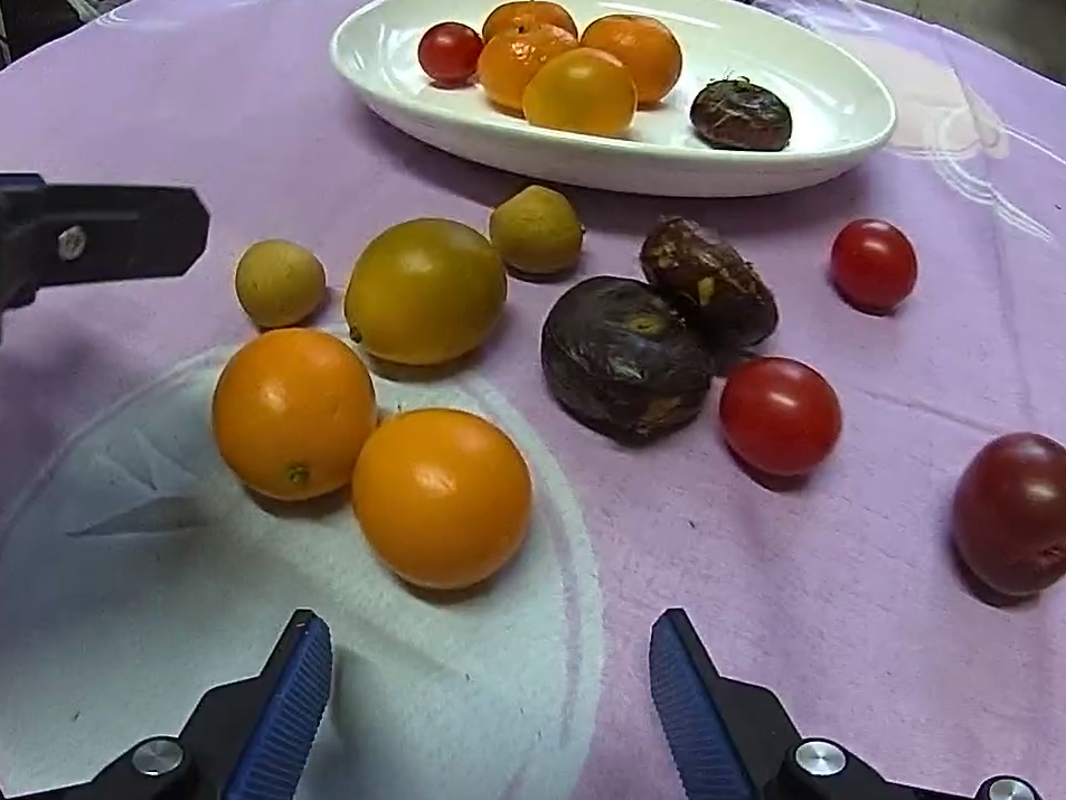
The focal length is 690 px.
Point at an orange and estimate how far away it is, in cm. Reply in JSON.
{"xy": [442, 487], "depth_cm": 12.7}
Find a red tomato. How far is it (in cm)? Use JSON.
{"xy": [777, 406], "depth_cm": 14.9}
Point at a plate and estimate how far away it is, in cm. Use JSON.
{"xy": [839, 103], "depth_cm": 26.8}
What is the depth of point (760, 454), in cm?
15.2
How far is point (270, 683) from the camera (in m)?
0.09
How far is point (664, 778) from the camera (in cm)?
11.7
